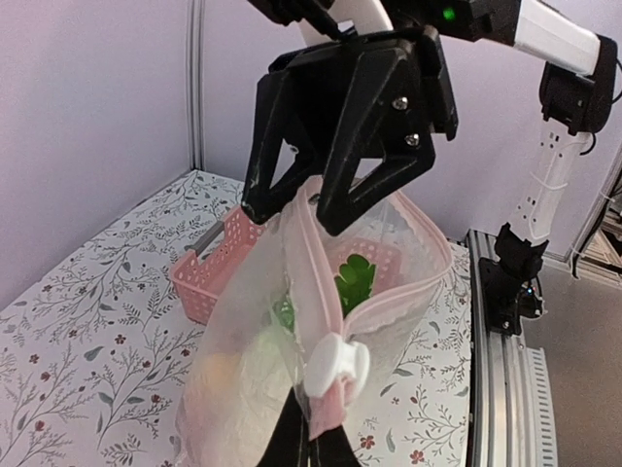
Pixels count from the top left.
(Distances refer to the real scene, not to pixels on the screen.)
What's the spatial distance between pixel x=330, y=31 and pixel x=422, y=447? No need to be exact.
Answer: 41 cm.
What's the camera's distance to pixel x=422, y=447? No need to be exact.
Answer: 32 cm.
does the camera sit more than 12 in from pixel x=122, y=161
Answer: Yes.
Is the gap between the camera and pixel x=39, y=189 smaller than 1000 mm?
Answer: Yes.
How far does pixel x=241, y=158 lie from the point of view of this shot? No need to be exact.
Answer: 83 cm.
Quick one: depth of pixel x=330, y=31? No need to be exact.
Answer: 15 cm.
